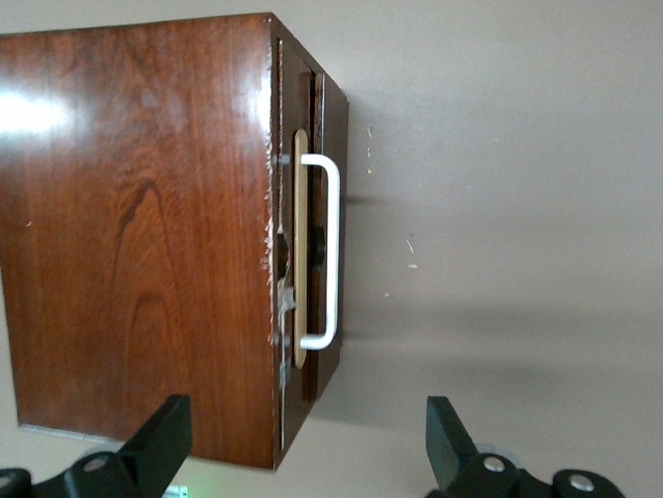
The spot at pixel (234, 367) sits 312 mm from the camera.
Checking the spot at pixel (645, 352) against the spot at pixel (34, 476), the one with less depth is the spot at pixel (645, 352).
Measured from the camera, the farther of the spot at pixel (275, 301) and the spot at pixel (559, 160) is the spot at pixel (559, 160).
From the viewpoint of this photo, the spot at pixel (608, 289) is 433 mm away.
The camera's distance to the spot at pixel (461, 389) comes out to 486 mm.
